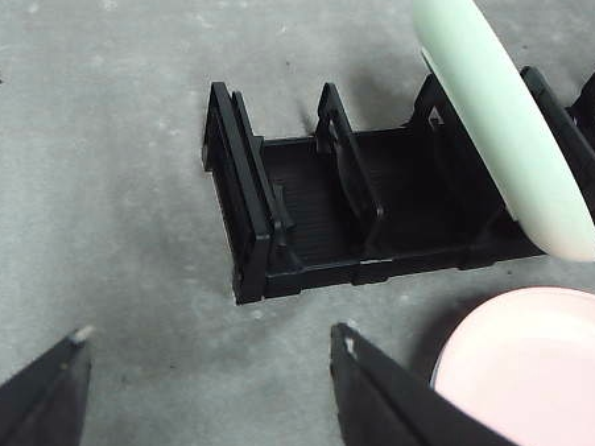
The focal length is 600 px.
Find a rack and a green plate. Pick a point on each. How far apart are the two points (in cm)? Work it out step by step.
Rack: pixel (347, 202), depth ≈ 40.6 cm
Green plate: pixel (499, 135), depth ≈ 29.7 cm
Offset across the image ≈ 6.0 cm
Depth offset = 40.6 - 29.7 = 10.9 cm
Distance = √(offset across the image² + depth offset²) = √(6.0² + 10.9²) = 12.4 cm
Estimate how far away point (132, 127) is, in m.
0.457
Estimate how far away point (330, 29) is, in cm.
54.3
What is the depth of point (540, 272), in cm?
41.6
